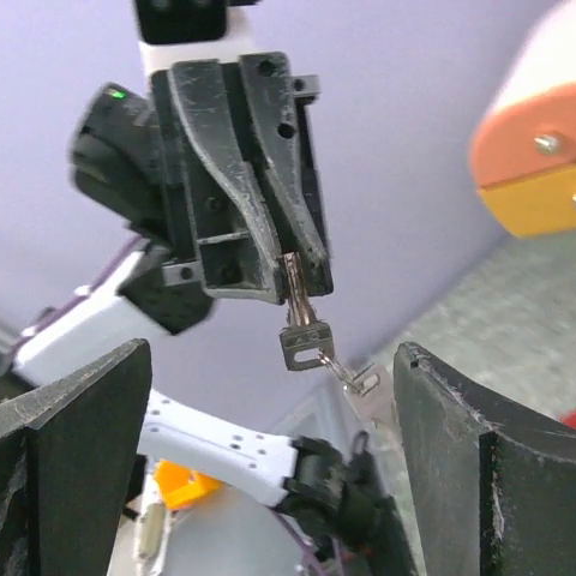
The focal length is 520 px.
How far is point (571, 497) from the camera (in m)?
0.05
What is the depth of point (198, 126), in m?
0.21
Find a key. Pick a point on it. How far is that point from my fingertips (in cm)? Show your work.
Where the fingertips would meet: at (273, 351), depth ≈ 14.9 cm
Key: at (307, 336), depth ≈ 17.9 cm
Ahead = object depth - fingertip depth = 17.9 - 14.9 = 3.0 cm
Right of the fingertips ≈ 1.1 cm
Down from the fingertips ≈ -0.1 cm
Straight-line distance = sqrt(ahead^2 + right^2 + down^2) = sqrt(3.0^2 + 1.1^2 + (-0.1)^2) = 3.2 cm
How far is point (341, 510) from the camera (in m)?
0.57
